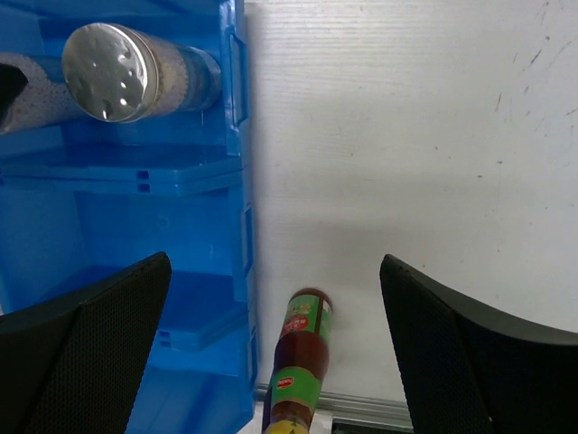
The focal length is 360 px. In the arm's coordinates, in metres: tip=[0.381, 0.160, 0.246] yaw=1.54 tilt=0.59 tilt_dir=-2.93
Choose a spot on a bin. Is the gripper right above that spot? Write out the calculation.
Bin: at (118, 234)
Spot straight below the gripper: (319, 169)
Gap right in the picture ≈ -0.241 m
Gap up in the picture ≈ -0.087 m
Picture right, in the arm's axes = (cos(yaw), sin(yaw)) = (cos(1.54), sin(1.54)) = (0.031, 1.000)
Picture up, in the arm's axes = (-sin(yaw), cos(yaw)) = (-1.000, 0.031)
Move = gap right × picture right + gap up × picture up = -0.241 × (0.031, 1.000) + (-0.087) × (-1.000, 0.031) = (0.080, -0.244) m
Goal = tip + move = (0.381, 0.160) + (0.080, -0.244) = (0.461, -0.084) m
Distance to move = √(0.080² + (-0.244)²) = 0.257 m
Lined up (within 0.02 m)? 0.257 ≥ 0.02, so no
